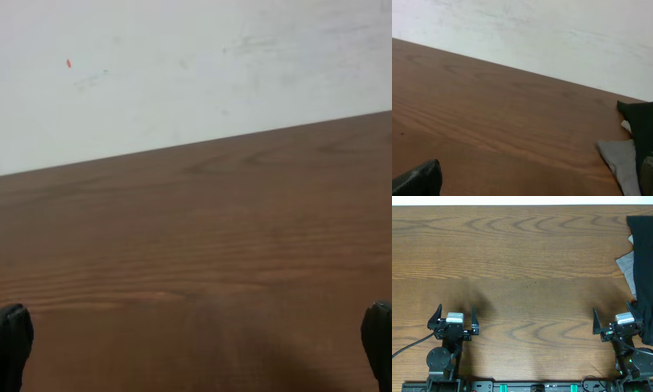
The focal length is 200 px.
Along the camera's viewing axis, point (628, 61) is 52.4 cm out.
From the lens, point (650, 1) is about 45.5 cm away.
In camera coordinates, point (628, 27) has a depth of 48.9 cm.
